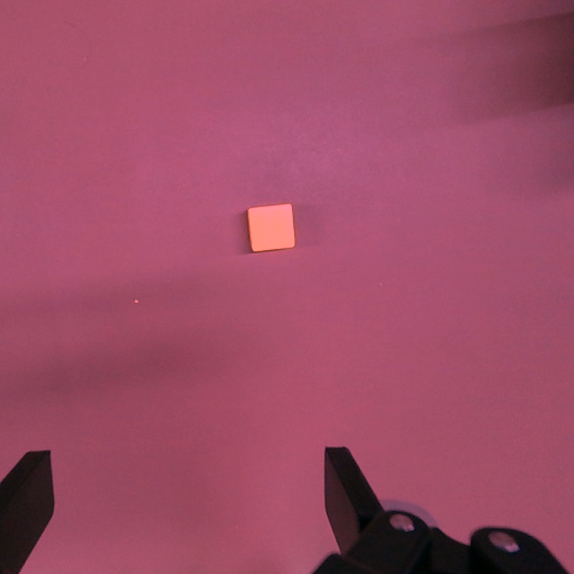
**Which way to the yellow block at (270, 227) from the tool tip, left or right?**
right

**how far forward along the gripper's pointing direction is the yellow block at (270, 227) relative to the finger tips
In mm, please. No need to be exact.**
376 mm

